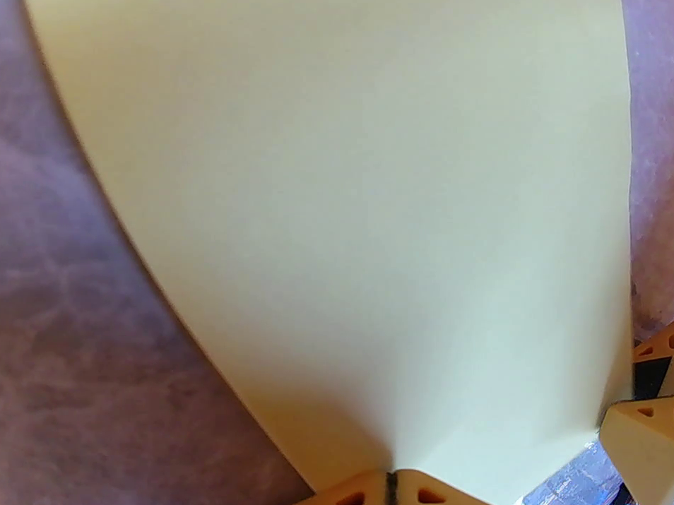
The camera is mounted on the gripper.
1. In the gripper's camera frame: up or down to point at the yellow paper at column 343, row 94?
up
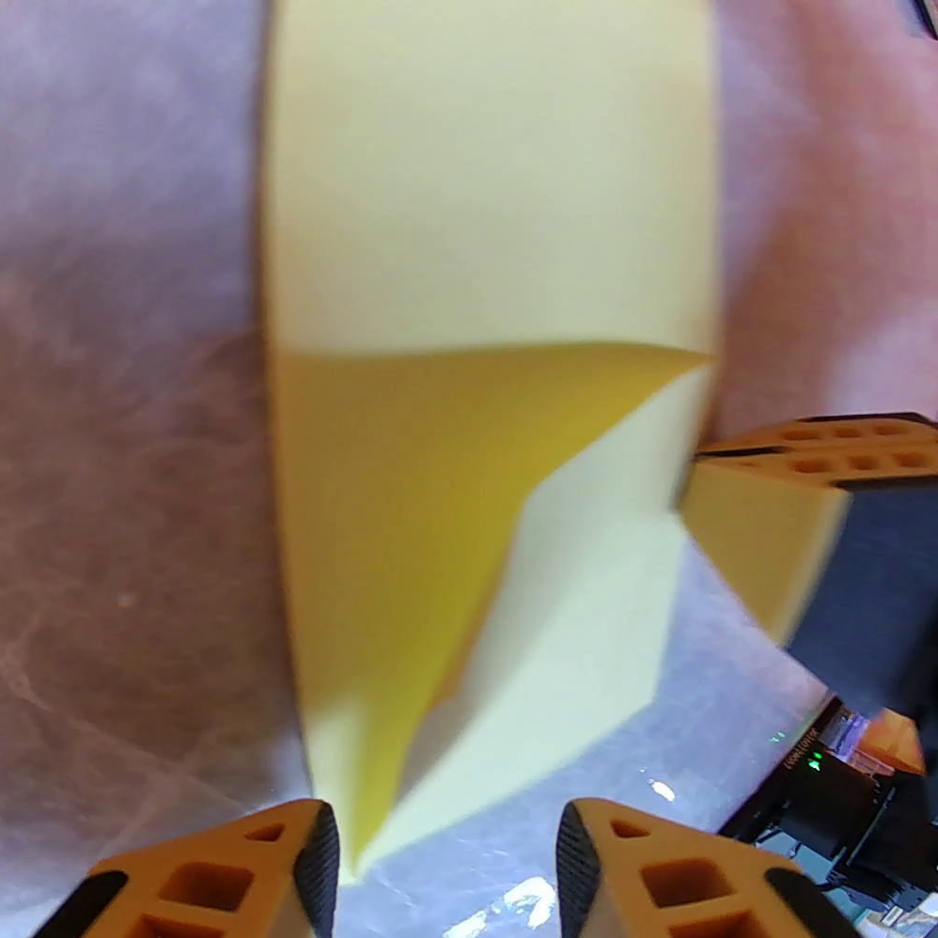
2. In the gripper's camera frame: up or down to point at the yellow paper at column 491, row 179?
up
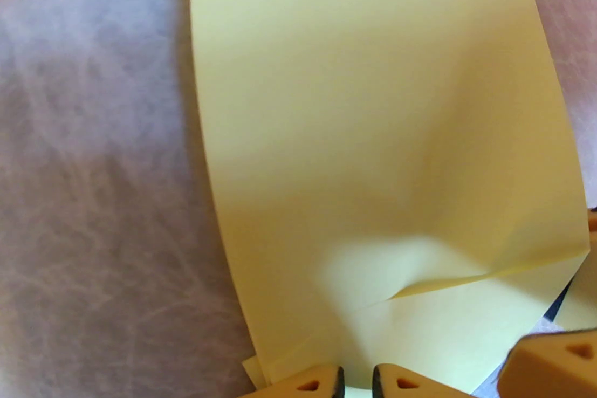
3. In the gripper's camera frame: up or down to point at the paper at column 391, row 157?
up
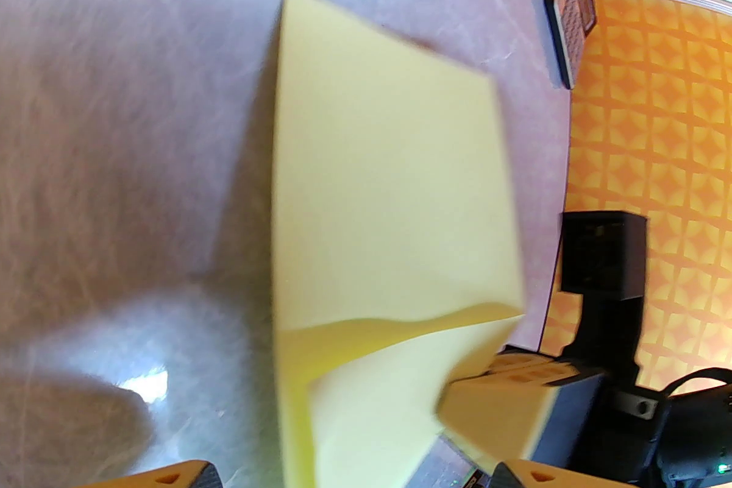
4. In the gripper's camera frame: up or down to point at the yellow paper at column 373, row 207?
up
